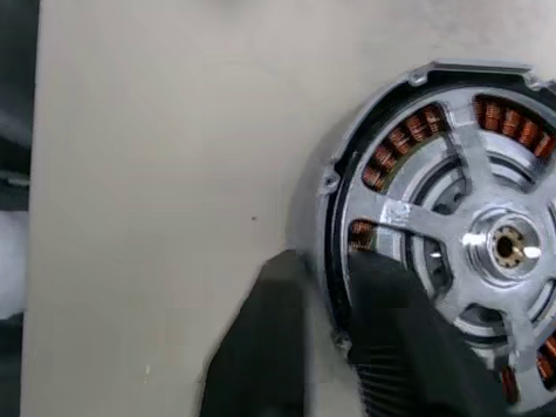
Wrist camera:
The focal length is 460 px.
Based on this photo, what's the distance between the point at (516,171) and the point at (166,262), in inches? Just the number.
3.5
Along the viewing direction, how far away is the point at (487,123), in inches? Just the number.
4.5
How far is the point at (34,166) away from the point at (464,308), in inches? Just the number.
4.3
